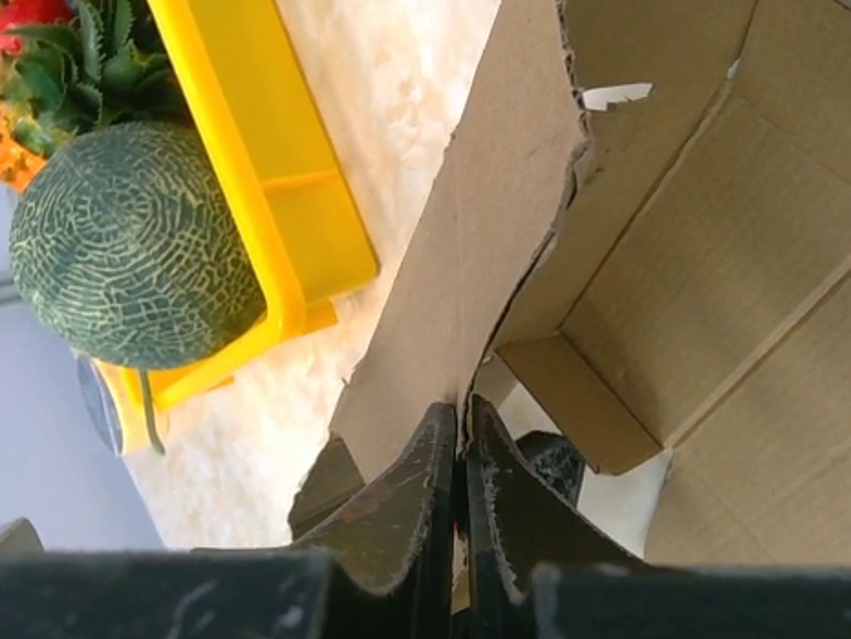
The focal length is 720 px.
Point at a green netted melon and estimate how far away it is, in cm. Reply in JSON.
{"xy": [130, 262], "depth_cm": 30.2}
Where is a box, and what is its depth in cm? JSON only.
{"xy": [679, 259], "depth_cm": 21.5}
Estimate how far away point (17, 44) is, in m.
0.409
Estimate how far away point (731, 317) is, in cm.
20.9
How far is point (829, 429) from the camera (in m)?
0.199
